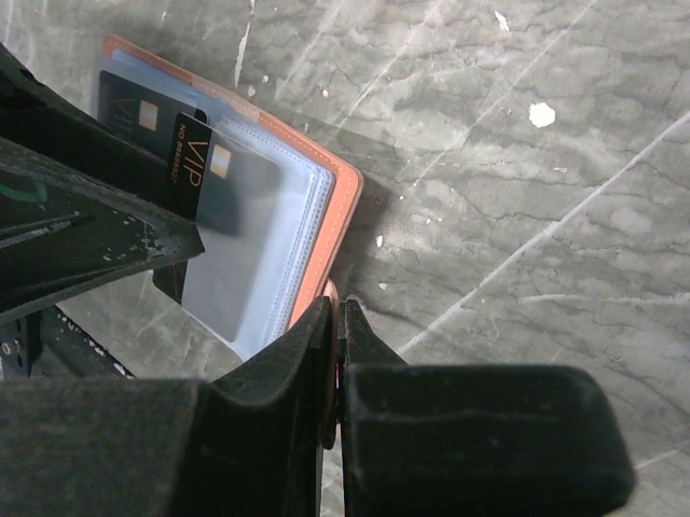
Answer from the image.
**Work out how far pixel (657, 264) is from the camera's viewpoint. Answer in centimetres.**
I'd estimate 11.9 centimetres.

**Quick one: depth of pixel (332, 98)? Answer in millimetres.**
About 156 millimetres.

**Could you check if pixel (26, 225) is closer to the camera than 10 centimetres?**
nope

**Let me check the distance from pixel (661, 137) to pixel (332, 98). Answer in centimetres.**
About 10.3 centimetres apart.

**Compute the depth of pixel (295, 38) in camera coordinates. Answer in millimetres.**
The camera is 157 millimetres from pixel (295, 38).

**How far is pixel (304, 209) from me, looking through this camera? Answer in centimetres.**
14.6 centimetres.

